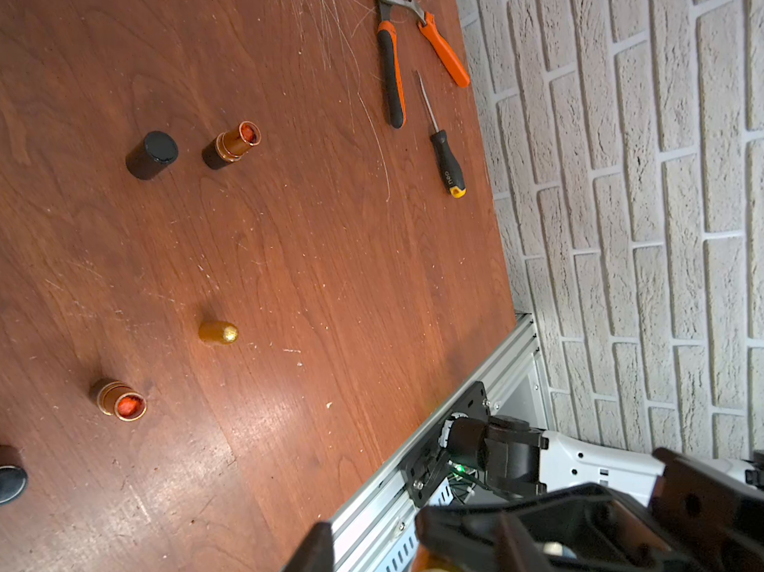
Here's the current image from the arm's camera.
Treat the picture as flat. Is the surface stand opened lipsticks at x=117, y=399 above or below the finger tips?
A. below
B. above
B. above
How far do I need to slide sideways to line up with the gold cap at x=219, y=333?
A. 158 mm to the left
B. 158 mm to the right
A. 158 mm to the left
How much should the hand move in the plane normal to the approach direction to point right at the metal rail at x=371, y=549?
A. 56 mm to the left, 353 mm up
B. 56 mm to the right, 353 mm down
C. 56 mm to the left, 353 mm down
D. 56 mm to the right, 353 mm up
C. 56 mm to the left, 353 mm down
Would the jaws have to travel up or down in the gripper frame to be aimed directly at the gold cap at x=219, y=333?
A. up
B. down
B. down
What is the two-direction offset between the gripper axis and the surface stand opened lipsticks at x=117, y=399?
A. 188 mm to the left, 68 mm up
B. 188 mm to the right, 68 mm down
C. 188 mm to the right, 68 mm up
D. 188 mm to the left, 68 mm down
D. 188 mm to the left, 68 mm down
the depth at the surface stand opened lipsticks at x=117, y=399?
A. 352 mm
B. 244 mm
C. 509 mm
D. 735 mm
B. 244 mm
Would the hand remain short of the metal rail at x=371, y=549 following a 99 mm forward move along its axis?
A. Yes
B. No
A. Yes
